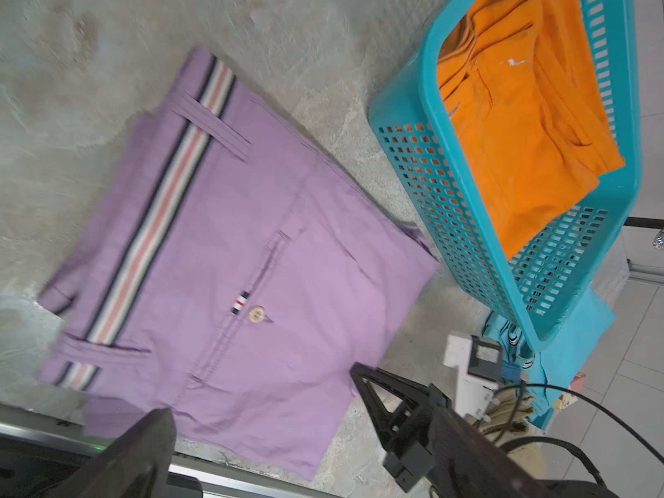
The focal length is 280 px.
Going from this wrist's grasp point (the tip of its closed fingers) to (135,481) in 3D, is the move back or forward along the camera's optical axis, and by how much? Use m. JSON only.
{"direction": "back", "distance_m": 0.024}

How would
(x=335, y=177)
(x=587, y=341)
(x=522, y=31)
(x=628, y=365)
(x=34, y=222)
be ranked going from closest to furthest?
(x=34, y=222), (x=335, y=177), (x=522, y=31), (x=587, y=341), (x=628, y=365)

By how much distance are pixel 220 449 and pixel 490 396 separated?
0.26 meters

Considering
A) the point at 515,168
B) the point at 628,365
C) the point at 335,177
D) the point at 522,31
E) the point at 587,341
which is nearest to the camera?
the point at 335,177

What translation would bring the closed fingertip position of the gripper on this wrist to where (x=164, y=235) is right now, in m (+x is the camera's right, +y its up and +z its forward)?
(-0.112, 0.060, 0.095)

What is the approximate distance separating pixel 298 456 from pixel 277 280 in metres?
0.20

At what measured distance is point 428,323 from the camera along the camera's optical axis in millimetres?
395

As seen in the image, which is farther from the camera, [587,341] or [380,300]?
[587,341]

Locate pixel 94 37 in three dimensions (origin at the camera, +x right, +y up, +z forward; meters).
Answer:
(-0.145, 0.121, 0.160)

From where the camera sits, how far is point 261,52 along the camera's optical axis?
0.21 m

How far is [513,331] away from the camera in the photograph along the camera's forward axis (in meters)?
0.48

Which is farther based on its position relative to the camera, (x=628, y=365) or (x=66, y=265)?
(x=628, y=365)

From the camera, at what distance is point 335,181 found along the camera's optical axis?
0.827 feet

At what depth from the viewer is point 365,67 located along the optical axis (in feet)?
0.87

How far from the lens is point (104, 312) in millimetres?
178

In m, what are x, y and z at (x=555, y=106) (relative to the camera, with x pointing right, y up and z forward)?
(0.249, 0.150, 0.335)

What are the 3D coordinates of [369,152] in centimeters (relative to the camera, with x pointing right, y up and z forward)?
(3.7, 9.0, 28.4)

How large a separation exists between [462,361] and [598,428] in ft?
2.43

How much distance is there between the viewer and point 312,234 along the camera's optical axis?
0.25m

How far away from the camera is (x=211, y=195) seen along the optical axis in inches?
8.05

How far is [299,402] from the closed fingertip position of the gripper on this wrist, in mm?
214

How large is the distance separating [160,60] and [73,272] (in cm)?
14.4

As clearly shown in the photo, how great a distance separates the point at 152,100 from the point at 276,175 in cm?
9.6

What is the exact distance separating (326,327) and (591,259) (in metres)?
0.35

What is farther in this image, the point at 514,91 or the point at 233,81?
the point at 514,91

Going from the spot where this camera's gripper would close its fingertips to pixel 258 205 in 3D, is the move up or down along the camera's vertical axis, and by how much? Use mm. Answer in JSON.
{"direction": "up", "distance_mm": 84}

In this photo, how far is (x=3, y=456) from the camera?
165 millimetres
